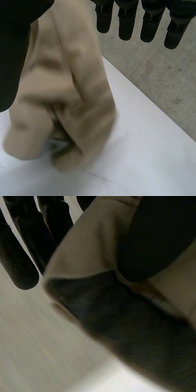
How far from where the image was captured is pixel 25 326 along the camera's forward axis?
584mm

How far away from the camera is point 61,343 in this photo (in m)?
0.600

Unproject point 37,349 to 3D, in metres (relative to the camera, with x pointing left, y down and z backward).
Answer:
(0.168, 0.156, -0.592)

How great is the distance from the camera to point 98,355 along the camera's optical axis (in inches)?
24.30

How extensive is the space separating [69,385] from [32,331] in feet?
0.614

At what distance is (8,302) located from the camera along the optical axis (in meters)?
0.576

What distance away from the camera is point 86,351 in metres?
0.612

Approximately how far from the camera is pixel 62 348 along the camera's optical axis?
601 mm

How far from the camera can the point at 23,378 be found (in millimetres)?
592

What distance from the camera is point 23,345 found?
23.08 inches

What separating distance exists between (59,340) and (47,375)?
105mm

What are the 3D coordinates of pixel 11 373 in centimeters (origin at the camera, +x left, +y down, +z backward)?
(24.0, 22.1, -58.7)

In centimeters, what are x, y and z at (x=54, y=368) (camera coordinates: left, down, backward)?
(12.2, 20.7, -60.2)

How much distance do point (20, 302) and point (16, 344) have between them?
0.118m

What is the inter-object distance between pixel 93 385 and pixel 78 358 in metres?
0.089

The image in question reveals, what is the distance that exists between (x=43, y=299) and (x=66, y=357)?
0.176m

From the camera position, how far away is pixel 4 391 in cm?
58.7

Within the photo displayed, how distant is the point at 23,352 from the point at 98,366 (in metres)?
0.213
